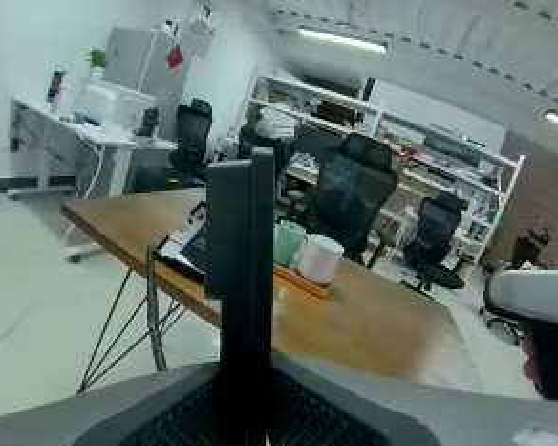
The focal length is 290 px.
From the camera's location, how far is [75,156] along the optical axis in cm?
197.0

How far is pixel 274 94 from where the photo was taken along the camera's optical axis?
13.731ft

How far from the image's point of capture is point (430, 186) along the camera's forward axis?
11.532 feet

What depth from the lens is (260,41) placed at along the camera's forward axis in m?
3.649

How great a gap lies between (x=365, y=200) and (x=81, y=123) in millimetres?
1708

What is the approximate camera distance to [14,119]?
143.3 centimetres

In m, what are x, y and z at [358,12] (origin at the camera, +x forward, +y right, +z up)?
(3.013, 1.048, 2.526)

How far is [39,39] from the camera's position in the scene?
132.5cm

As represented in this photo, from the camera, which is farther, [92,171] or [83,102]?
[92,171]

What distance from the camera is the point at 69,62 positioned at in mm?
1611

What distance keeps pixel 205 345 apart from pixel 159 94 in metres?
1.814

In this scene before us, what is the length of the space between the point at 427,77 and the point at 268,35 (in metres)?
2.344

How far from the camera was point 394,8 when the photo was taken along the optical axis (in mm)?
2670

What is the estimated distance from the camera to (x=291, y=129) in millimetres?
2111

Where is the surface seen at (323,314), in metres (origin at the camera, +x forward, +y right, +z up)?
(0.564, 0.090, -0.181)

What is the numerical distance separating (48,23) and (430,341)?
102.13 inches

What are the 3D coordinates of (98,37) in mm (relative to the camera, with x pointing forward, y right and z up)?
(1709, -1372, 1457)

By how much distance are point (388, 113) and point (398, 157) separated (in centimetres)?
57.5

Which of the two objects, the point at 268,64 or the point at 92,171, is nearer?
the point at 92,171

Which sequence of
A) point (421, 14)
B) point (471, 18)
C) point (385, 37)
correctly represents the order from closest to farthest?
point (471, 18)
point (421, 14)
point (385, 37)

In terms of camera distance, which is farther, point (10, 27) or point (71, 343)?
point (10, 27)

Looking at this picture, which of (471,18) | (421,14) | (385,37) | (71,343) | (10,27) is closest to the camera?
(71,343)

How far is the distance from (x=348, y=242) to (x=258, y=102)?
2871mm
